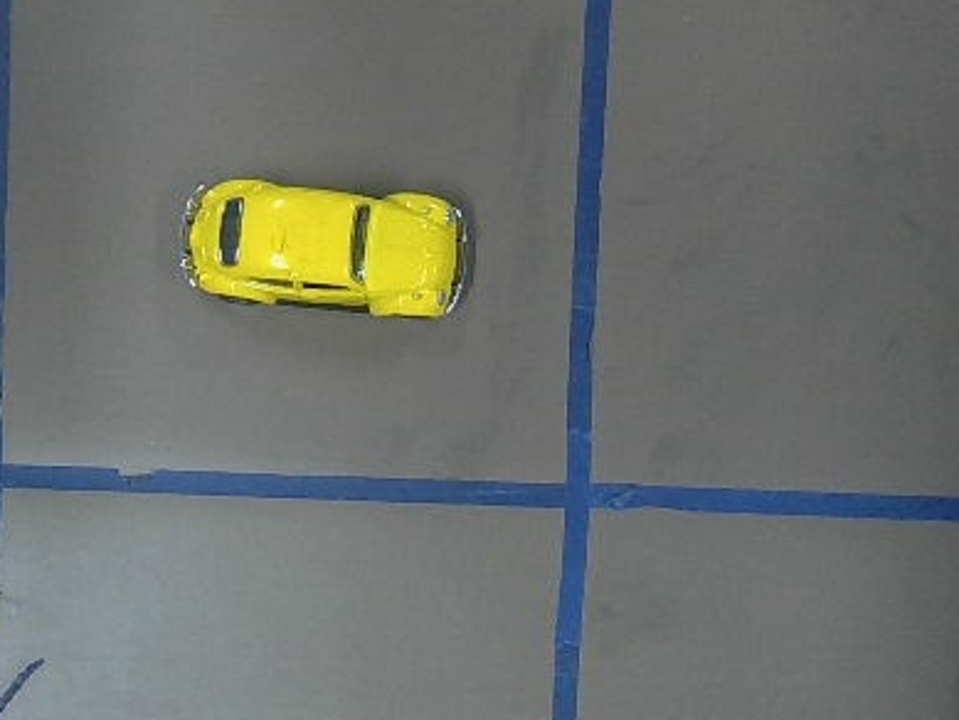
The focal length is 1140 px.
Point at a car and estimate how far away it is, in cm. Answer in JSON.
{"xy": [260, 242], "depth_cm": 43.6}
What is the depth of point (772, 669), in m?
0.476
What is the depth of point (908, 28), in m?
0.455
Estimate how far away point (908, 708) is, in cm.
47.6
